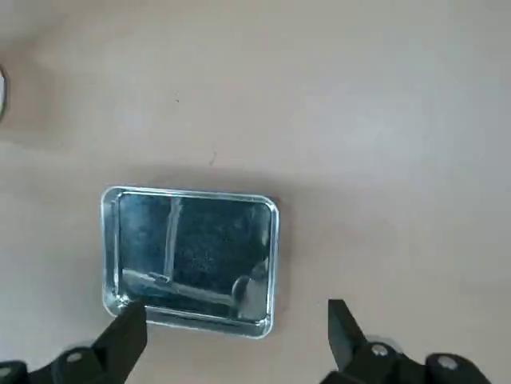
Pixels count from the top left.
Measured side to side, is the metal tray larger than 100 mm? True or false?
True
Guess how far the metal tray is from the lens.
~459 mm
